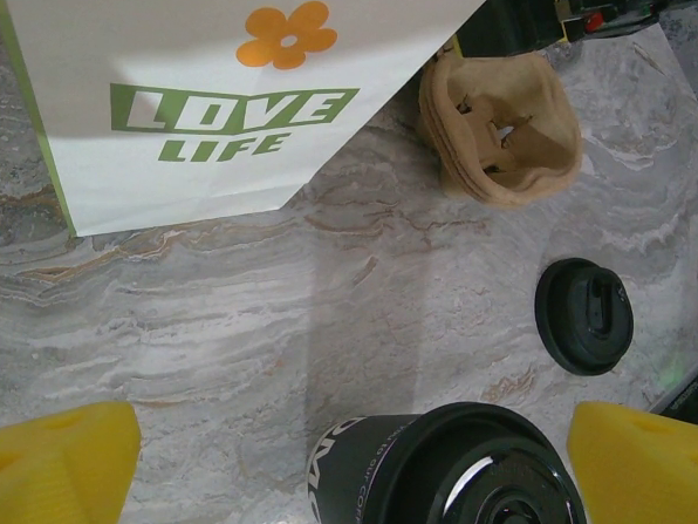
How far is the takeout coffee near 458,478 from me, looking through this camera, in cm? About 14.5 centimetres.
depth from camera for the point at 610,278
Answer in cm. About 34.9 centimetres.
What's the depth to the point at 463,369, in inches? About 11.9 inches.
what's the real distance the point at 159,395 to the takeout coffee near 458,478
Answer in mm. About 153 millimetres.
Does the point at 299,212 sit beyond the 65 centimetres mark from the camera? No.
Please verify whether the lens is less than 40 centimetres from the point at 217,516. Yes.
